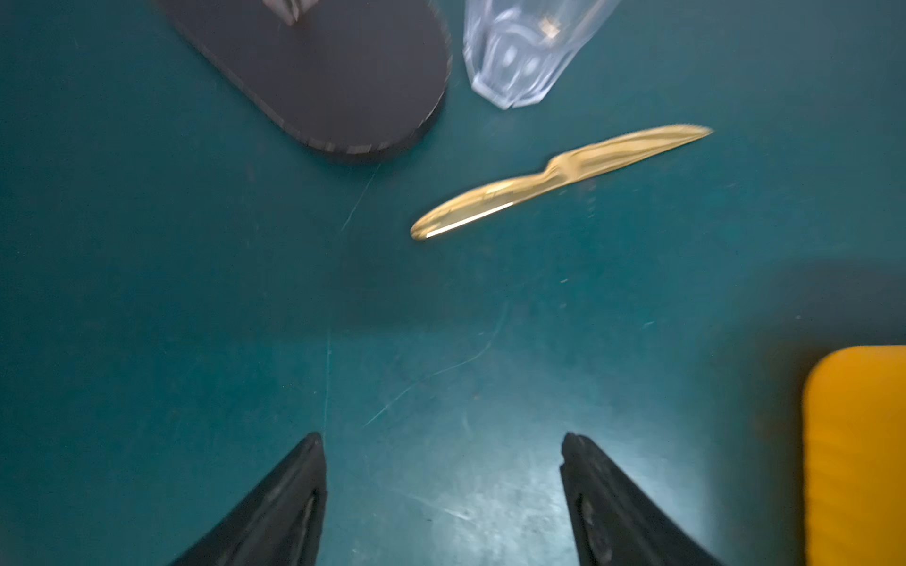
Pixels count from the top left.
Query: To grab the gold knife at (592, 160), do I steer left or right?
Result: The answer is right.
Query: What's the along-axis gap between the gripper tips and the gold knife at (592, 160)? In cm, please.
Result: About 16.1 cm.
